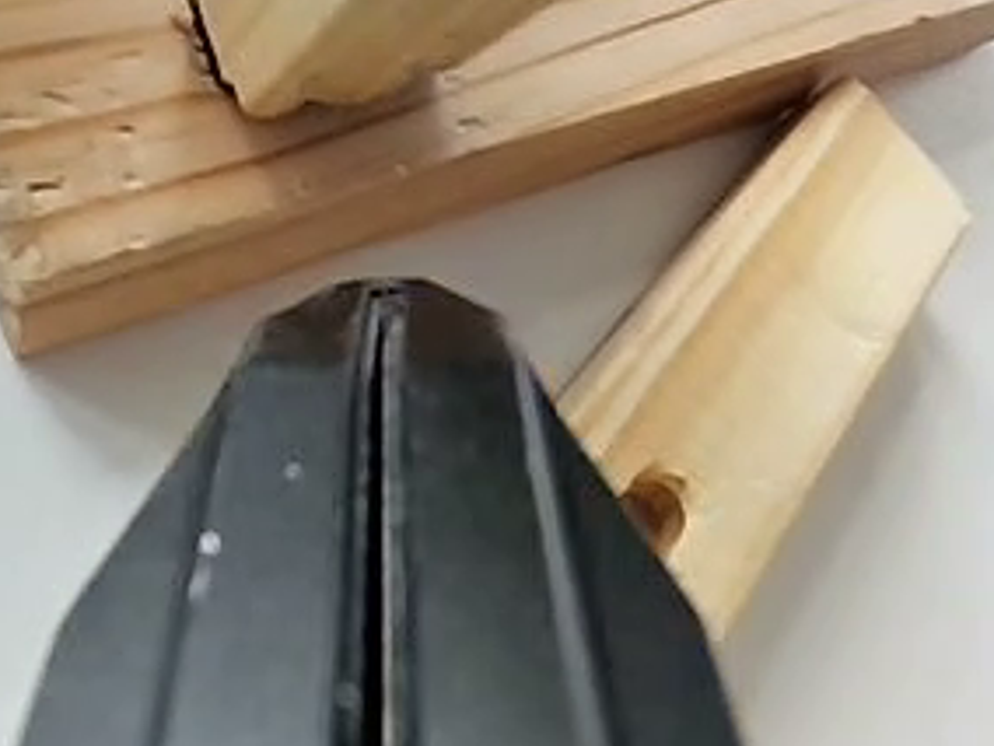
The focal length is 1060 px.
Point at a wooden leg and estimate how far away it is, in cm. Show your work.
Pixel: (712, 404)
Endpoints: (672, 265), (852, 410)
Size in pixels = √((852 - 672)² + (410 - 265)²) = 231 px
Actual size ≈ 3.2 cm
Depth = focal length · actual size / size in pixels = 1060 · 3.2 / 231 = 14.7 cm
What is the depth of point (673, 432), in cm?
13.5
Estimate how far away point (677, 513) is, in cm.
13.3
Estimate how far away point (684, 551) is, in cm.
13.0
